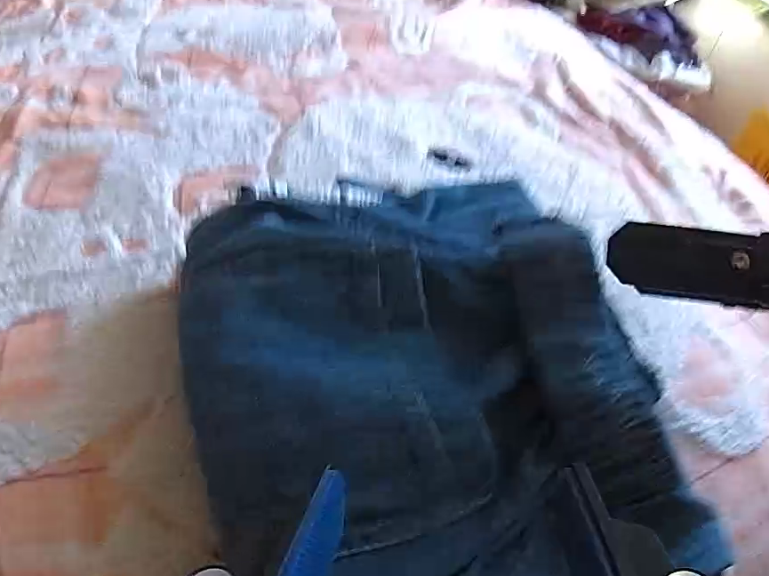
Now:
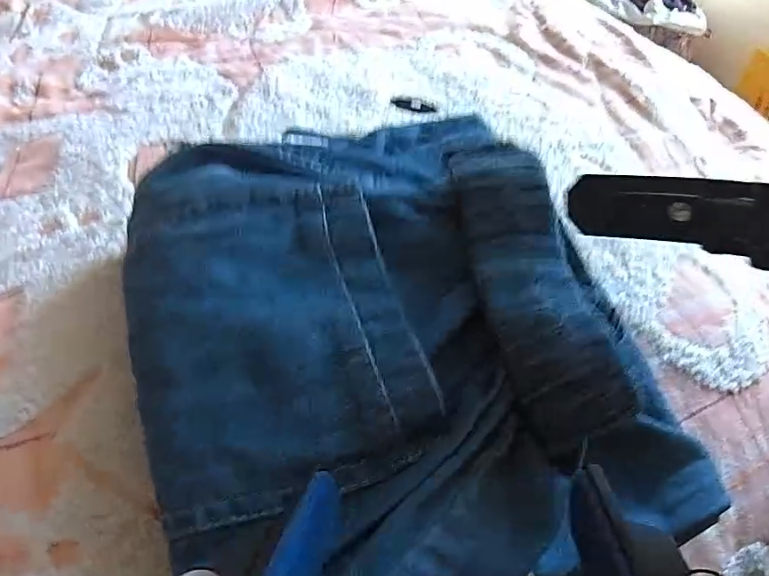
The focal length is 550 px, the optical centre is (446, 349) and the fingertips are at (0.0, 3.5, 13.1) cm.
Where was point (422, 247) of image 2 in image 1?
[470, 311]
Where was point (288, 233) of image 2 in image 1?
[343, 291]
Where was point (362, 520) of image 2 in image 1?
[426, 575]
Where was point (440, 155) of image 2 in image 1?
[490, 225]
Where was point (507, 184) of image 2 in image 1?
[554, 256]
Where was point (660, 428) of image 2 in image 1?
[679, 493]
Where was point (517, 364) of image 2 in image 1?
[568, 432]
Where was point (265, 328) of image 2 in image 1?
[319, 380]
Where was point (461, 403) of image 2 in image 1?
[518, 470]
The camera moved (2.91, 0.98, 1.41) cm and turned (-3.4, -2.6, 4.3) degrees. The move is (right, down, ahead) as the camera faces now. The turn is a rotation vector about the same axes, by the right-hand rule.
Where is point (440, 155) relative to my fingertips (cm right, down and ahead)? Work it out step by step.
Match in image 1: (490, 225)
Lens distortion: small
Without the rotation = (490, 225) rotated by (3.4, 2.6, -4.3) degrees = (505, 186)
Parallax in x = 505 - 440 = 65 px
Pixels from centre = 505 - 446 = 59 px
Depth = (focal length * move right - pixels from centre * move ahead) / parallax = (550 * 2.91 - 59 * 1.41) / 65 = (1600.5 - 83.19) / 65 = 1517.31 / 65 = 23.3 cm
Right of the camera ~ -0.3 cm
Down from the camera ~ -8.7 cm
From the fingertips = (right, down, depth) - fingertips = (-0.3, -8.7, 23.3) - (0.0, 3.5, 13.1) = (-0.3, -12.2, 10.2) cm
Between the fingers? no
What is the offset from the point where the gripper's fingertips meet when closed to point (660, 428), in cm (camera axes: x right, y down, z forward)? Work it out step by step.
Match in image 1: (679, 493)
Lens distortion: too large to triangulate
Depth by eye ~ 18.9 cm
Right of the camera ~ 7.8 cm
Down from the camera ~ 2.9 cm
From the fingertips = (right, down, depth) - fingertips = (7.8, 2.9, 18.9) - (0.0, 3.5, 13.1) = (7.8, -0.6, 5.8) cm
Between the fingers? no
